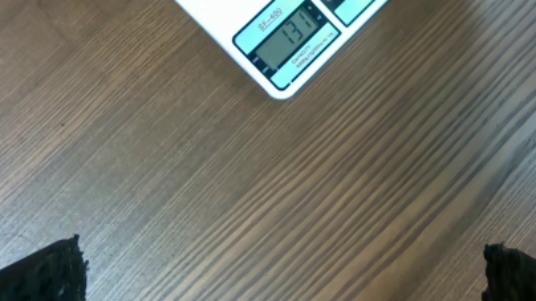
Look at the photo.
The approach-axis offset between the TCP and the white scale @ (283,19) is 26 centimeters.
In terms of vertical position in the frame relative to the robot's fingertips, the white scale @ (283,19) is further up.
